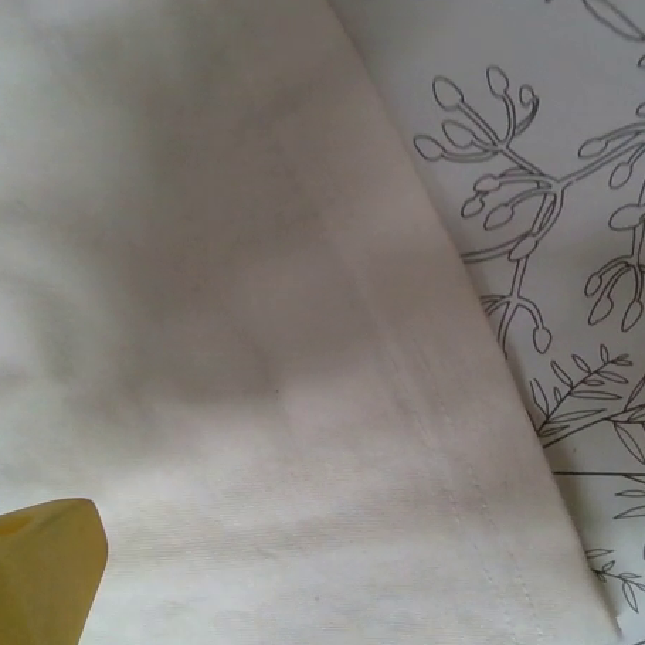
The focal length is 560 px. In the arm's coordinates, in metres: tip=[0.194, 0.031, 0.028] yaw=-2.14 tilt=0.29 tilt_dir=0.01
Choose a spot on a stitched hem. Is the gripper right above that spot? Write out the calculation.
Stitched hem: at (481, 481)
Spot straight below the gripper: (391, 470)
Gap right in the picture ≈ 0.018 m
Gap up in the picture ≈ -0.002 m
Picture right, in the arm's axes = (cos(yaw), sin(yaw)) = (cos(-2.14), sin(-2.14)) = (-0.539, -0.842)
Picture up, in the arm's axes = (-sin(yaw), cos(yaw)) = (0.842, -0.539)
Move = gap right × picture right + gap up × picture up = 0.018 × (-0.539, -0.842) + (-0.002) × (0.842, -0.539) = (-0.011, -0.014) m
New position = tip + move = (0.194, 0.031) + (-0.011, -0.014) = (0.183, 0.017) m
Distance to move = √((-0.011)² + (-0.014)²) = 0.018 m
Lined up (within 0.02 m)? 0.018 < 0.02, so yes
